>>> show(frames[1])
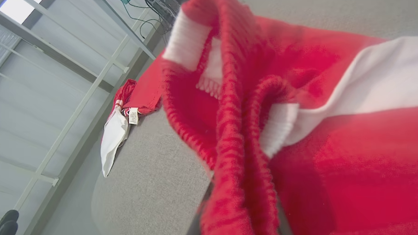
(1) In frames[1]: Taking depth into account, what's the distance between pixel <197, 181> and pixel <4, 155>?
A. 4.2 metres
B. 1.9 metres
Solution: B.
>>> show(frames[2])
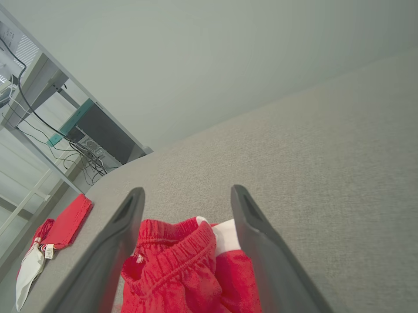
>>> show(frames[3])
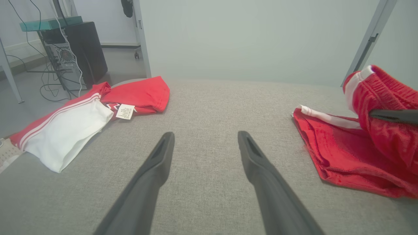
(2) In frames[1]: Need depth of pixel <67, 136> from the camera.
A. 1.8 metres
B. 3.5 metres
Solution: A.
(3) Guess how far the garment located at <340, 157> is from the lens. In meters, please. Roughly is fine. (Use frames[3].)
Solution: 0.2 metres
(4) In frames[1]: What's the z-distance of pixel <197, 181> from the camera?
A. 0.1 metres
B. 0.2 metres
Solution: B.
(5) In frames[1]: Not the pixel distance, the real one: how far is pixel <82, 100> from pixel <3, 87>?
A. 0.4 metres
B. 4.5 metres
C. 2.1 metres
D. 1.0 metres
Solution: A.
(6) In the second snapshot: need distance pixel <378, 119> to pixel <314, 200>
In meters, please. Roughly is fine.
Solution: 0.1 metres
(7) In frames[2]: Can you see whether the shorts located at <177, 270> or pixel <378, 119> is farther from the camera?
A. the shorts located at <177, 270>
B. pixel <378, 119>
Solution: B.
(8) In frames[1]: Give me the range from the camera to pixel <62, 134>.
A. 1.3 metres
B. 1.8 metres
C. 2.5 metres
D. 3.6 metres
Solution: B.
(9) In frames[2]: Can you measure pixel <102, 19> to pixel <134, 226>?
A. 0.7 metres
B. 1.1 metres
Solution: A.
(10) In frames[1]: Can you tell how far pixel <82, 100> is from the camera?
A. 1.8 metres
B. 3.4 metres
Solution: A.
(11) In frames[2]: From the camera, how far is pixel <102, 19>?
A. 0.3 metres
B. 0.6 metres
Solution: B.
